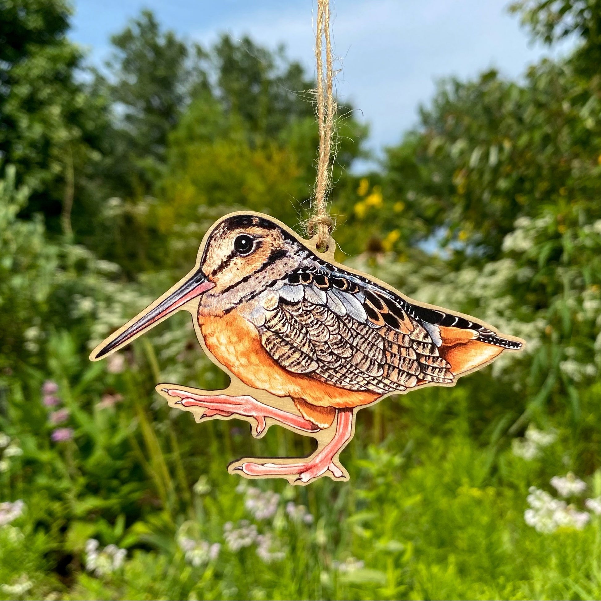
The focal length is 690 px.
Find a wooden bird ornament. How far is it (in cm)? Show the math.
Location: (306, 341)
Opposite edges: (135, 317), (517, 350)
Size in the image = √((517 - 135)² + (350 - 317)²) = 383 px
Actual size ≈ 8.6 cm
Depth = focal length × actual size / size in the image = 690 × 8.6 / 383 = 15.5 cm
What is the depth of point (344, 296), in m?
0.155
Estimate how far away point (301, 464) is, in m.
0.160
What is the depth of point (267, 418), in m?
0.161
